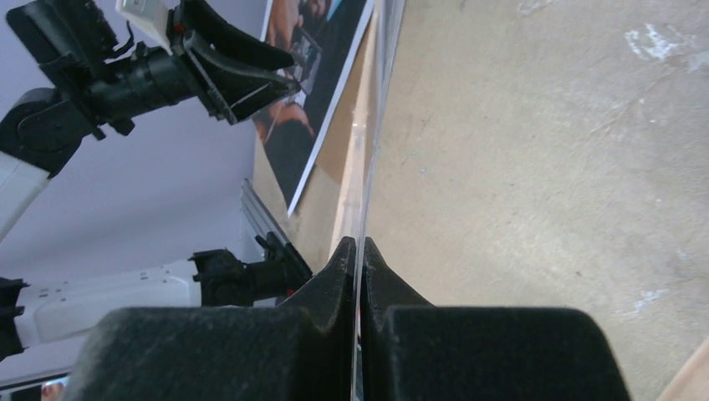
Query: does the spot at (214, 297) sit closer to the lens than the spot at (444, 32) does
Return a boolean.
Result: false
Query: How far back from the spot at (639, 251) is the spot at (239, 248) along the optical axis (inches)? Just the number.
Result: 27.1
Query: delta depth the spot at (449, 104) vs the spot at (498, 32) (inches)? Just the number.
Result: 1.7
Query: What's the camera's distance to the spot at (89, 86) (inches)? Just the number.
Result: 13.8
